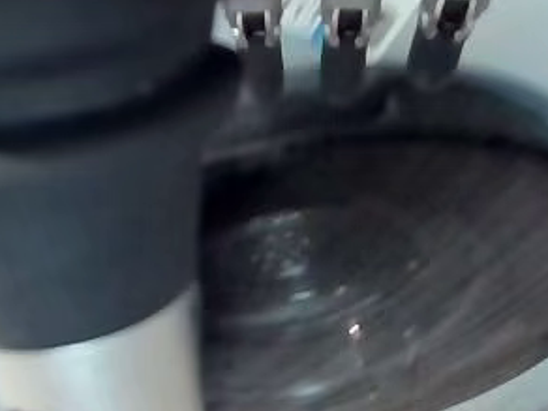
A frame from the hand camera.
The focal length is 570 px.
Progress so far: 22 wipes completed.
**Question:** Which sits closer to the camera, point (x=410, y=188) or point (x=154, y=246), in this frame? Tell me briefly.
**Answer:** Point (x=154, y=246) is nearer.

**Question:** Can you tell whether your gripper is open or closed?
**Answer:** I can't tell for certain from this blurry view.

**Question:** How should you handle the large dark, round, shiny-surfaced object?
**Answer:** Slowly, with a firm, steady grip.

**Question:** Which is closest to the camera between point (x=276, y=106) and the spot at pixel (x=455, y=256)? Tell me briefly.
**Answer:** point (x=276, y=106)

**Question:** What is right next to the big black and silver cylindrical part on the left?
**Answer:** A large dark, rounded object.

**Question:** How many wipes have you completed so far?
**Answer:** 22 wipes

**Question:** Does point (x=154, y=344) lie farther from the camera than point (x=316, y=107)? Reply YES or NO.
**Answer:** NO.

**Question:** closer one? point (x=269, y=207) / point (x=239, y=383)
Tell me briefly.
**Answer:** Point (x=269, y=207) is closer.

